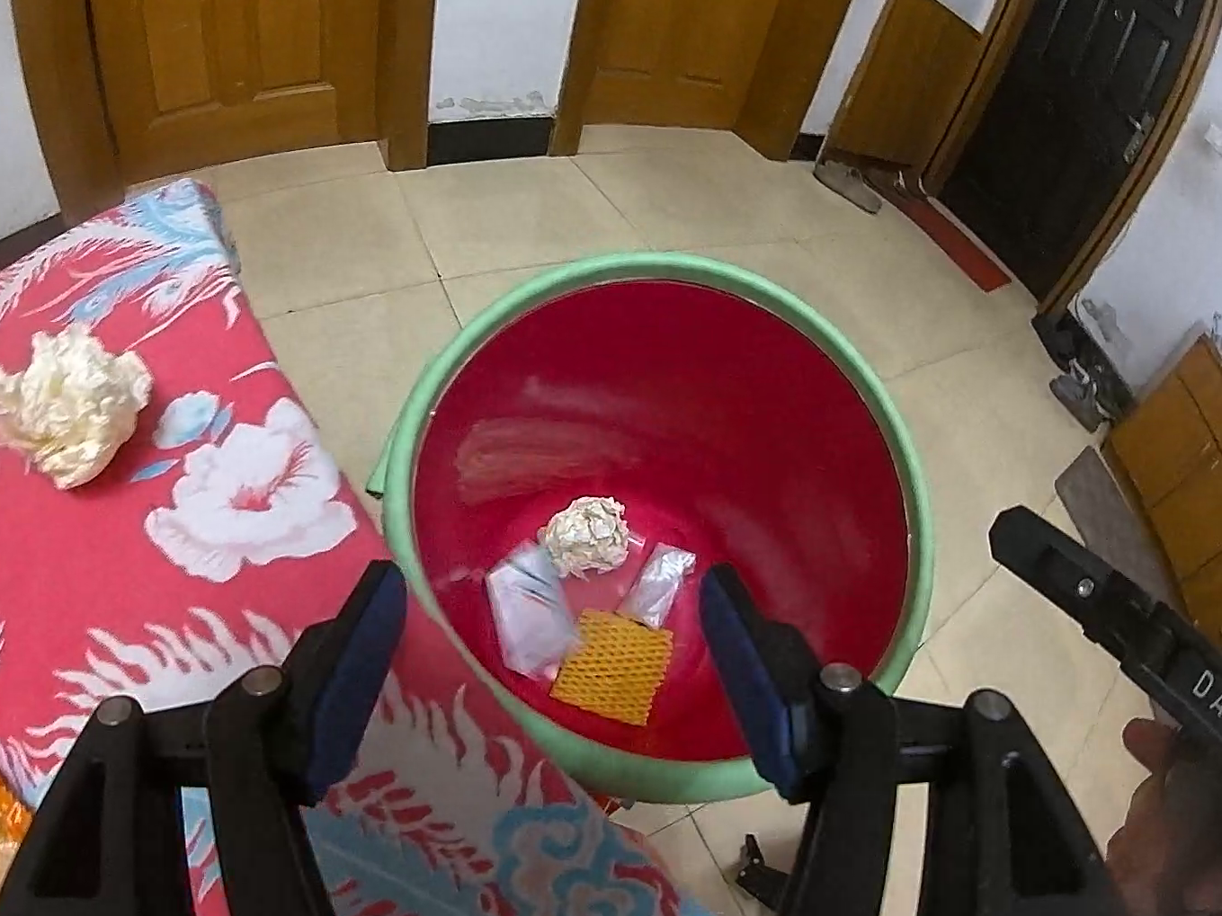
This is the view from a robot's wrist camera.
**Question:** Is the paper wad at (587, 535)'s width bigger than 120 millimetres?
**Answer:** no

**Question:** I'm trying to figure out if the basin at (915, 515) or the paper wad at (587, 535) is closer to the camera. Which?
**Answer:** the basin

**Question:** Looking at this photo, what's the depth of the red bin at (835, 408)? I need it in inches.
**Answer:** 10.6 inches

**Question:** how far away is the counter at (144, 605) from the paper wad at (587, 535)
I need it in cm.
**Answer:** 32.8 centimetres

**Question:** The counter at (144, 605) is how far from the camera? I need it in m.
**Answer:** 0.121 metres

